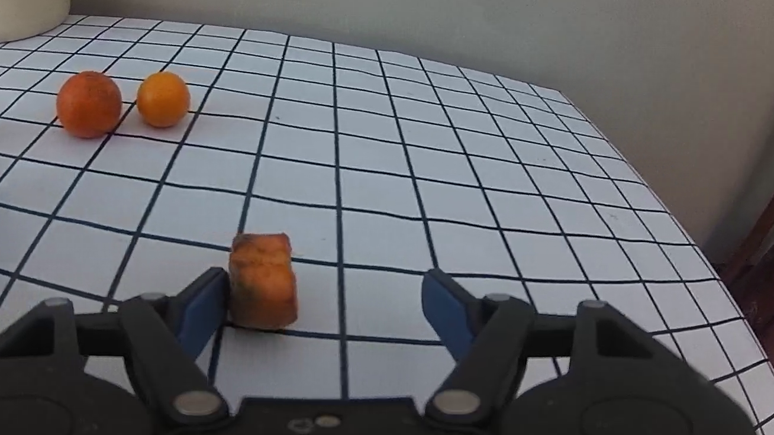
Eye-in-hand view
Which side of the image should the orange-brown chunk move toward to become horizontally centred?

Right.

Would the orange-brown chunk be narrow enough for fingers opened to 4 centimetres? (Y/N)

Y.

